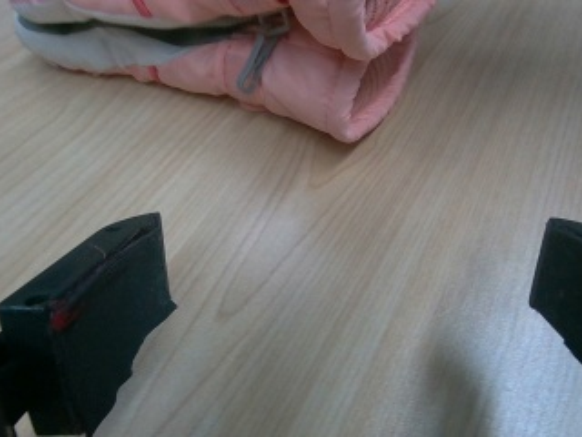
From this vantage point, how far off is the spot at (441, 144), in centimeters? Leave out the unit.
16.2
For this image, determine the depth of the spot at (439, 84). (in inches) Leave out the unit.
7.2
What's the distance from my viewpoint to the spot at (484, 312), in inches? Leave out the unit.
4.8
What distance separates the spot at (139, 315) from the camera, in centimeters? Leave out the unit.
8.1
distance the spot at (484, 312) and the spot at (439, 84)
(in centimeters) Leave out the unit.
11.3
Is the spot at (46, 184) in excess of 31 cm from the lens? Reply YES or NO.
NO.
